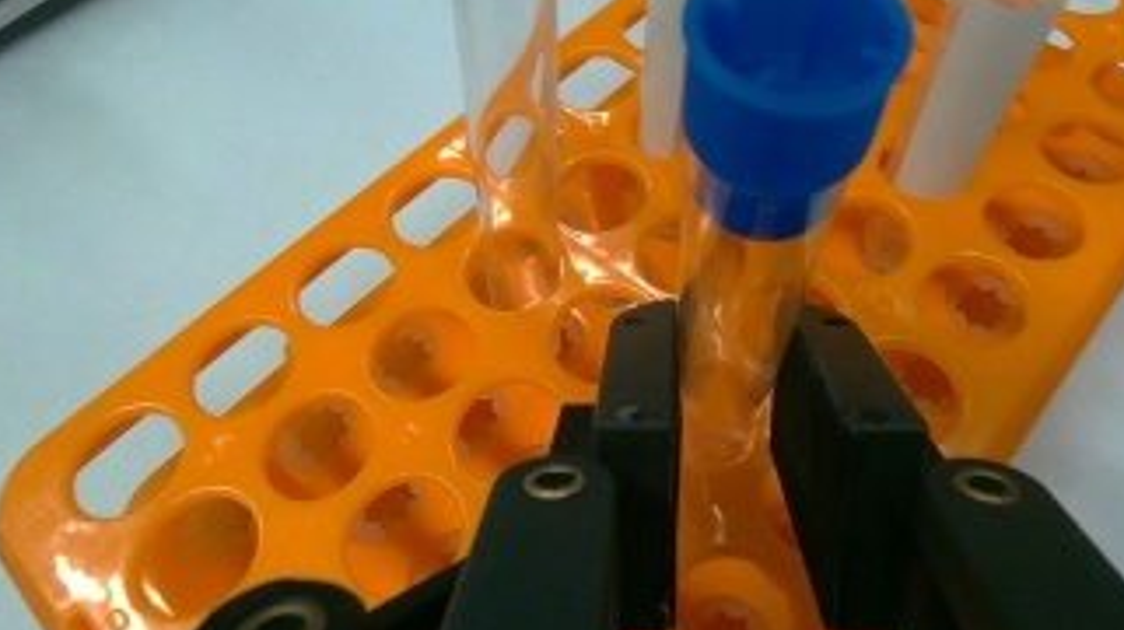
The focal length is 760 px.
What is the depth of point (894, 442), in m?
0.07
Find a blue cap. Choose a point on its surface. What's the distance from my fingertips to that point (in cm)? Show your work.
Where the fingertips would meet: pixel (710, 363), depth ≈ 11.2 cm
Blue cap: pixel (796, 29), depth ≈ 5.4 cm
Ahead = object depth − fingertip depth = 5.4 − 11.2 = -5.8 cm
Right of the fingertips ≈ 0.1 cm
Down from the fingertips ≈ -2.8 cm
Total distance = √(ahead² + right² + down²) = √((-5.8)² + 0.1² + (-2.8)²) = 6.4 cm
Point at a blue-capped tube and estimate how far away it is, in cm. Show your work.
Pixel: (519, 64)
Edge pixels: (467, 98), (555, 96)
Apparent size = √((555 − 467)² + (98 − 96)²) = 88 px
True size ≈ 1.3 cm
Distance from the camera = focal length × true size / apparent size = 760 × 1.3 / 88 = 11.2 cm
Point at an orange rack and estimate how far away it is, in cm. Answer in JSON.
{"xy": [292, 453], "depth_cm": 12.4}
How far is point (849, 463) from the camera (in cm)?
7.1
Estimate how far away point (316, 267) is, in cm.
14.6
